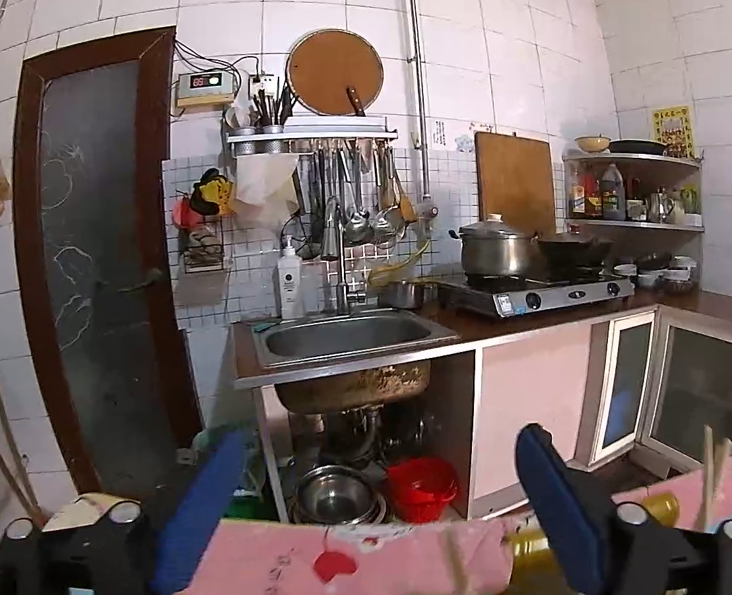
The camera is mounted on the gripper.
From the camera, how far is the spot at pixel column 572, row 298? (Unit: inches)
Approximately 47.8 in.
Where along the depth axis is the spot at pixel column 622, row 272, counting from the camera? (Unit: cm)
About 174.6 cm.
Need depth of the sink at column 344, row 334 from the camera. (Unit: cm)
The sink at column 344, row 334 sits about 114.8 cm away.
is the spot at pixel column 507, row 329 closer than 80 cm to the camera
no
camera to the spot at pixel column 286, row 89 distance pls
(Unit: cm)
I'd say 128.4 cm.
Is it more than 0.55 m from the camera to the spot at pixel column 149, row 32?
yes
